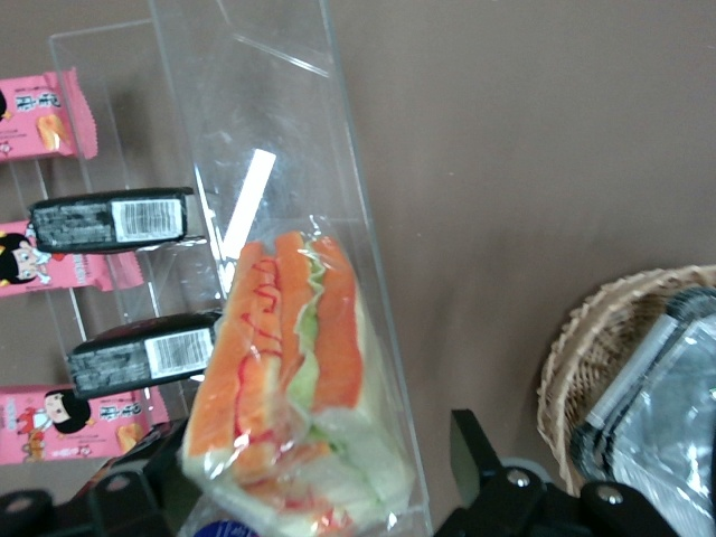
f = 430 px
Query: How far do you reckon the surface at (145, 66) is from the sandwich at (298, 382) in inches?
Result: 13.1
Query: The sandwich at (298, 382) and the surface at (145, 66): which of them is farther from the lens?
Result: surface at (145, 66)
Query: How far from the camera would you say the surface at (595, 346) is in inches?
Result: 14.3
Query: Quick one: depth of the surface at (331, 261) in inches?
Result: 6.7
Query: camera to the surface at (603, 103) distance pls
(in inches)
Result: 13.8
Query: Along the viewing direction, how far away is the surface at (383, 179) in inches?
Result: 13.8
Query: How far back from the lens is the surface at (103, 322) in inches?
Result: 13.9
Query: The surface at (398, 213): less than 9 inches from camera?
Result: no
